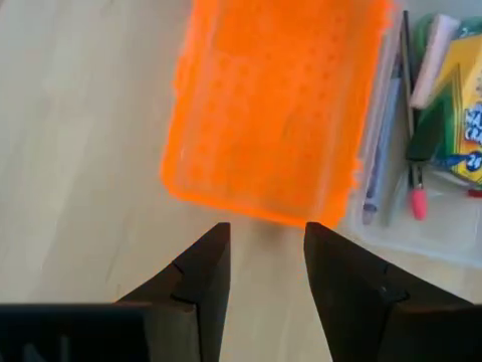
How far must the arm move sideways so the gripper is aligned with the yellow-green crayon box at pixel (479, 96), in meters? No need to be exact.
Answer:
Right: 0.17 meters.
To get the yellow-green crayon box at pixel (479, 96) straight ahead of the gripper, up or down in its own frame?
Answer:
Up.
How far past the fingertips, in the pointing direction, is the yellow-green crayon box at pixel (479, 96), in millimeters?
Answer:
Around 149 millimeters.
